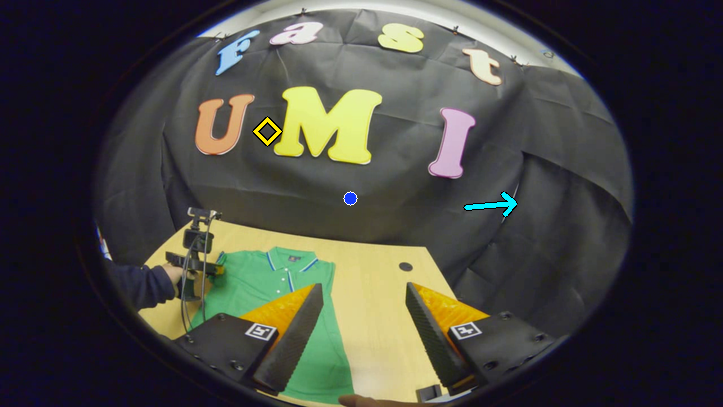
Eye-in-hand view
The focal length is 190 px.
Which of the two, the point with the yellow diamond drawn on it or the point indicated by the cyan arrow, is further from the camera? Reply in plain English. Out of the point with the yellow diamond drawn on it and the point indicated by the cyan arrow, the one further from the camera is the point indicated by the cyan arrow.
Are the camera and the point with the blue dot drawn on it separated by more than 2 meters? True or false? false
